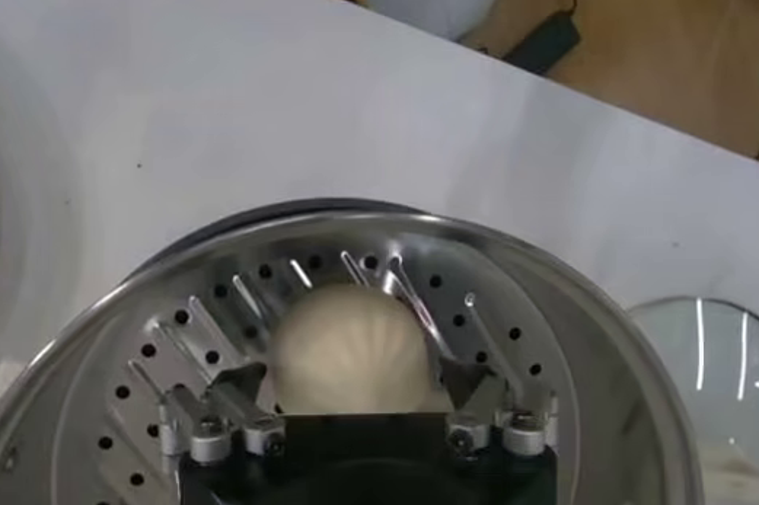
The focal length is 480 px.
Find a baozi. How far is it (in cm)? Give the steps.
Location: (353, 344)
Opposite edges: (273, 349), (426, 349)
Size in pixels = 426 - 273 = 153 px
Real size ≈ 7.7 cm
Distance from the camera = focal length × real size / size in pixels = 480 × 7.7 / 153 = 24.2 cm
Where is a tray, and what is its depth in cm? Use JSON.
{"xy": [150, 387], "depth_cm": 23.4}
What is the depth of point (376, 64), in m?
0.365
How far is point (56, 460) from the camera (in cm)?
22.8
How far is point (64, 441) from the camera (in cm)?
22.8
